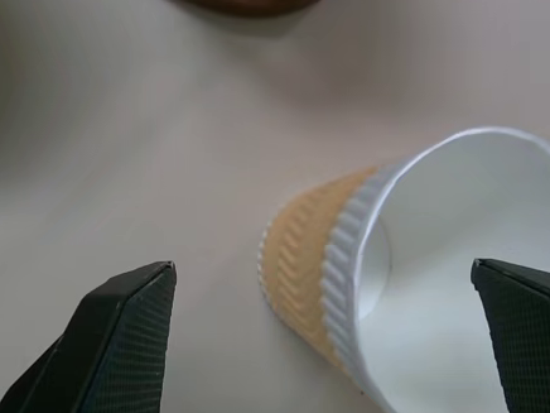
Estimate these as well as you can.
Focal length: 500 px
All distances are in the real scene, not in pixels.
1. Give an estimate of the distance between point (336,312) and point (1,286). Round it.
around 0.10 metres
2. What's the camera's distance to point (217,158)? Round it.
around 0.18 metres
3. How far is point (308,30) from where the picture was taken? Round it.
around 0.20 metres
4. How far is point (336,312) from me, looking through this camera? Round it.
around 0.12 metres
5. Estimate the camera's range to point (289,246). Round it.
around 0.15 metres
